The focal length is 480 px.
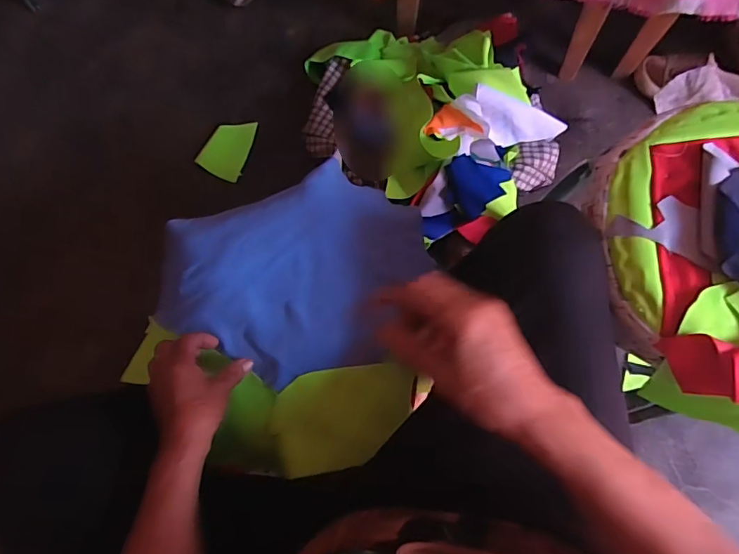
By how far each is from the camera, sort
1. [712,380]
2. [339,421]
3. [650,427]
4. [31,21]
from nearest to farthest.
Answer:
[712,380] < [339,421] < [650,427] < [31,21]

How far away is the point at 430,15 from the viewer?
3.452 feet

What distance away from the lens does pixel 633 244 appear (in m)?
0.453

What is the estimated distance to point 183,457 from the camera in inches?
16.30

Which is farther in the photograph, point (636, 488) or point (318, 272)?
point (318, 272)

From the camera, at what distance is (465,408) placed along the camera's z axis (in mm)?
312

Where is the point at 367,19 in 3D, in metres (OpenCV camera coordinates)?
(-0.007, -0.599, 1.099)

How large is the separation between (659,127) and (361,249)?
33.4cm

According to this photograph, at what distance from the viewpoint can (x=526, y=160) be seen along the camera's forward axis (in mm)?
887

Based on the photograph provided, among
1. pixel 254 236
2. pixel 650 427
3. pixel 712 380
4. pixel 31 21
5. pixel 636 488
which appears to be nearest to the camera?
pixel 636 488

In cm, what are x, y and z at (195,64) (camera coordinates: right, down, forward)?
(-37.7, -45.9, 100.8)

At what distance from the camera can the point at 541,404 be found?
1.016 ft

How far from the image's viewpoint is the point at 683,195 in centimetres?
46.3

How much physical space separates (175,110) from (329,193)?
1.816ft

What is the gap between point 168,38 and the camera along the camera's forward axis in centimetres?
101.1

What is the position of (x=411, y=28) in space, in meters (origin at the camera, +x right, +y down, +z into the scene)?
(0.082, -0.506, 0.967)

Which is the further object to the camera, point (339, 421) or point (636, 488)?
point (339, 421)

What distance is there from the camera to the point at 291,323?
1.768 ft

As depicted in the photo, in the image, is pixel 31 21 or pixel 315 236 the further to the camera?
pixel 31 21

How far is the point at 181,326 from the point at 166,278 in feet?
0.255

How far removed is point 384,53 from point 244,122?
0.324m

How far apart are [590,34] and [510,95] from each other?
7.81 inches

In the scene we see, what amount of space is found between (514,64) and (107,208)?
0.791 meters
